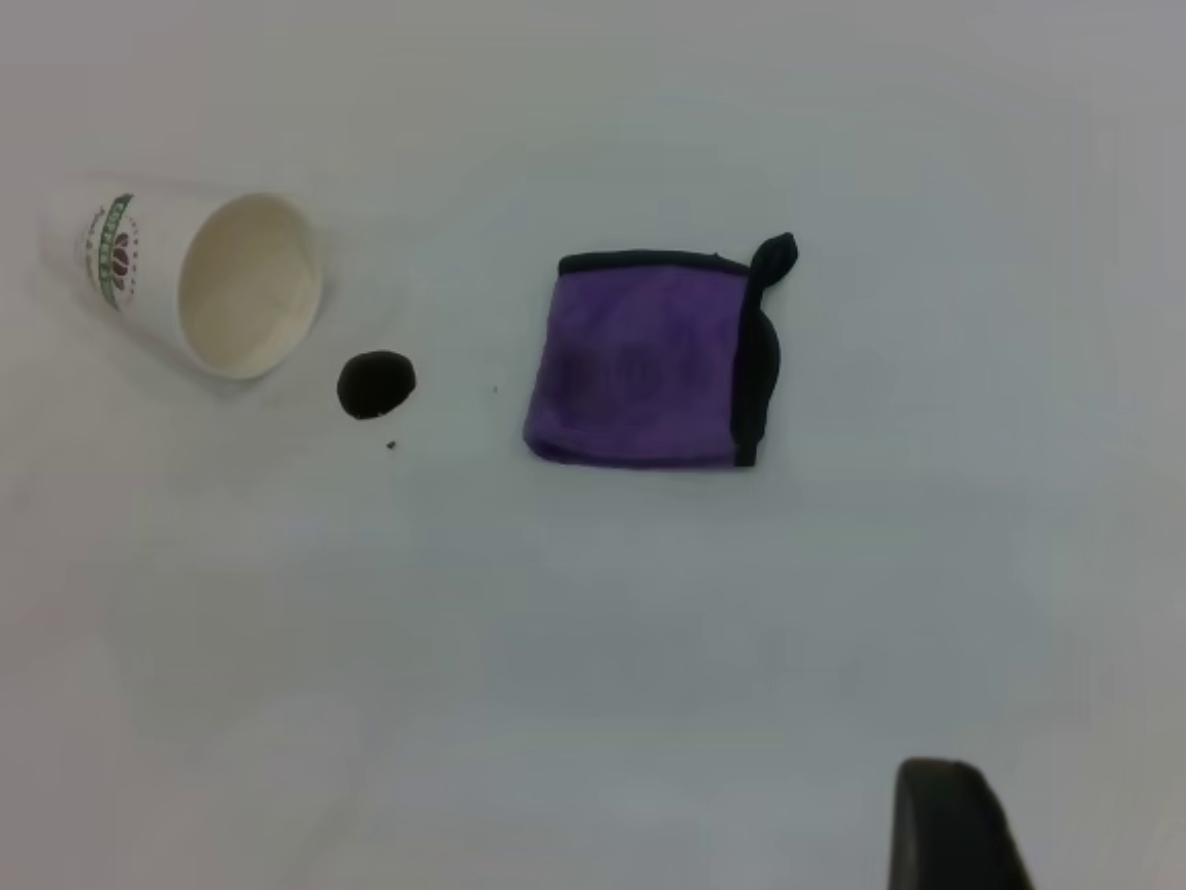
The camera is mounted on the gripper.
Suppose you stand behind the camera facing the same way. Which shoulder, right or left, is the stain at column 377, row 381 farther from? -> Right
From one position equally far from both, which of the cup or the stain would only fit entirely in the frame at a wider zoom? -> The cup
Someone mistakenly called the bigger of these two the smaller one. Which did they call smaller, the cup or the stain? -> The cup
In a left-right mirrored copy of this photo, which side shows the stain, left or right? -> Right
